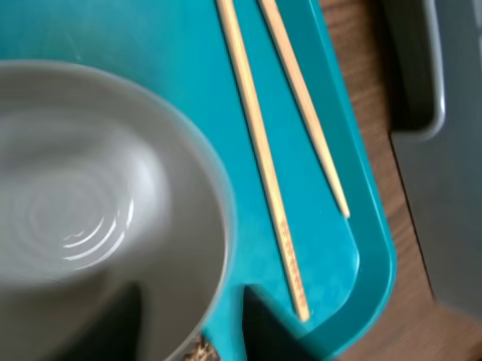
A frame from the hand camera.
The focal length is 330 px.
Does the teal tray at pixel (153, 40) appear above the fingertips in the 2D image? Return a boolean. True.
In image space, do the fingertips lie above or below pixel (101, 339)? The fingertips appear above pixel (101, 339) in the camera image.
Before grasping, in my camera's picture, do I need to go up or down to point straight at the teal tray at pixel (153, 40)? In the wrist camera frame, the gripper points at the teal tray by going up.
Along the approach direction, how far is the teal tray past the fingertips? In the gripper's forward direction, the gap from the tips to the teal tray measures 8.7 centimeters.
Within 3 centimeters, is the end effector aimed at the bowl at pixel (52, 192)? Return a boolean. False
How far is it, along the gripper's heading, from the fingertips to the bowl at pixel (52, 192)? In the pointing direction, the distance still to close between the jaws and the bowl at pixel (52, 192) is 4.8 centimeters.
